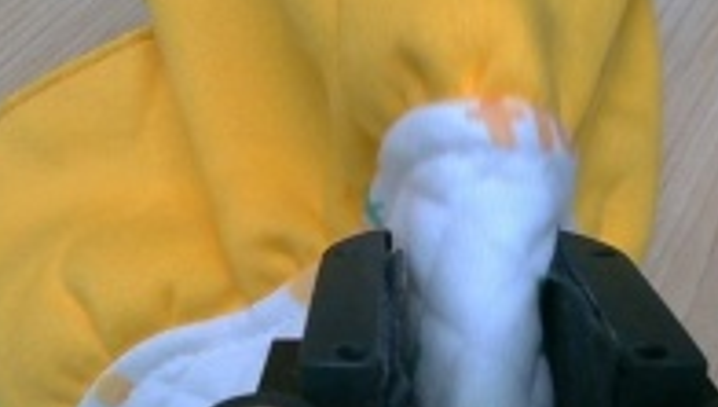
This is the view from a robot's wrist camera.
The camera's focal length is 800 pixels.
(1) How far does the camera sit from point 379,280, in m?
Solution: 0.091 meters
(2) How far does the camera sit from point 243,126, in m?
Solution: 0.175 meters
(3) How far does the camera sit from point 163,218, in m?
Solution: 0.178 meters
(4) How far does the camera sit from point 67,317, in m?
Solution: 0.165 meters
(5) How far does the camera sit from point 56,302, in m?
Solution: 0.166 meters
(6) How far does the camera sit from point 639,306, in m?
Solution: 0.083 meters
